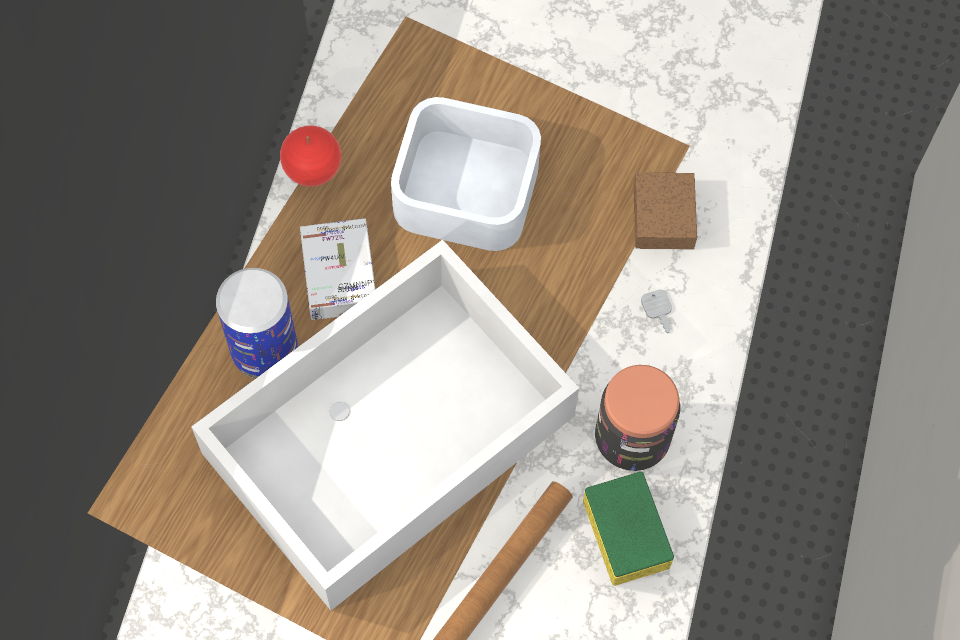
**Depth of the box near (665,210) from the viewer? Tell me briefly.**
The depth is 1.80 m.

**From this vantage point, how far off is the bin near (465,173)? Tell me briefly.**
1.84 m.

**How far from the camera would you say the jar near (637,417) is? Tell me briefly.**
1.63 m.

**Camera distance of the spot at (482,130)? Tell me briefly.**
Somewhere near 1.84 m.

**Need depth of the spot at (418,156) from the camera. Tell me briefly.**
Maybe 1.85 m.

